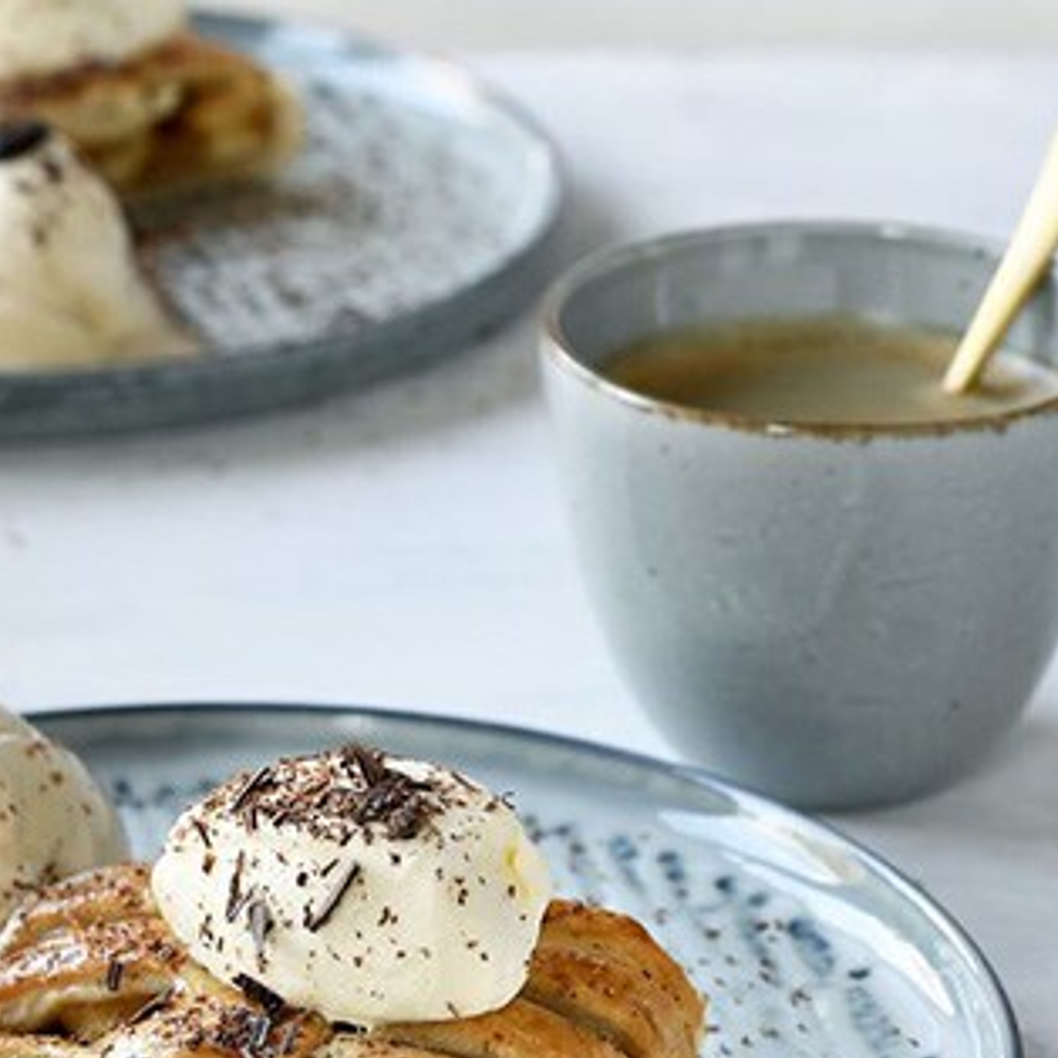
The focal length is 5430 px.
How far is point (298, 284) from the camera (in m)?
1.036
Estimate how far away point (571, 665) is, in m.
0.895
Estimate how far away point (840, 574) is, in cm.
81.7
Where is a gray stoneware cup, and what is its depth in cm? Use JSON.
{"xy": [833, 520], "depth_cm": 81.2}
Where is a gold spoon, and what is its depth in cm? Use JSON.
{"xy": [1046, 220], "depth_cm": 84.6}
